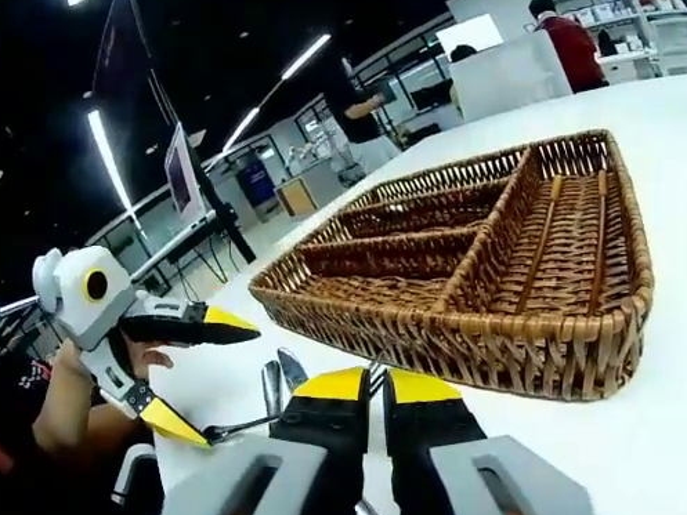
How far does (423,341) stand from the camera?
0.142m

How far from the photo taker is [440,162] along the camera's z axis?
1.973 feet

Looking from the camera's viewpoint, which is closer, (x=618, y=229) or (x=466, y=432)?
(x=466, y=432)

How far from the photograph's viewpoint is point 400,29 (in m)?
4.045

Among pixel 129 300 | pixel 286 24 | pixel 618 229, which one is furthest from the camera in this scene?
pixel 286 24

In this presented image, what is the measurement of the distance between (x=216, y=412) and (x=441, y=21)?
5.743m

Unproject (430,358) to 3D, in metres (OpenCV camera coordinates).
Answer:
(0.046, 0.055, 0.148)

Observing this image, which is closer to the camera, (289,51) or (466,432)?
(466,432)

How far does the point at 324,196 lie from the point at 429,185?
15.754 feet

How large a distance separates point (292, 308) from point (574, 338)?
20.9 cm

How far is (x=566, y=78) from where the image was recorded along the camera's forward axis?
25.34 inches

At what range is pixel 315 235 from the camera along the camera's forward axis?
39.0 centimetres

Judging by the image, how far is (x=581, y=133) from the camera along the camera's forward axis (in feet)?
0.664

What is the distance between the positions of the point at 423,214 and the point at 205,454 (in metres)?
0.320

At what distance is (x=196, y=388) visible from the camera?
0.918ft

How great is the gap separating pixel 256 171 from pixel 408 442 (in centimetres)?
620.3

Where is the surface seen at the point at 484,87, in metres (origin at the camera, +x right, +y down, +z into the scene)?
(0.530, -0.656, 0.895)

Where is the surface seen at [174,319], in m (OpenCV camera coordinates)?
(-0.134, 0.049, 0.201)

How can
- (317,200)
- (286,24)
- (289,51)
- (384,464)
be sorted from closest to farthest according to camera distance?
1. (384,464)
2. (286,24)
3. (289,51)
4. (317,200)

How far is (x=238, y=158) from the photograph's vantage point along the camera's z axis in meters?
5.590

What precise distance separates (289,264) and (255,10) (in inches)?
142.08

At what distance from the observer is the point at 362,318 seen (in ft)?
0.560
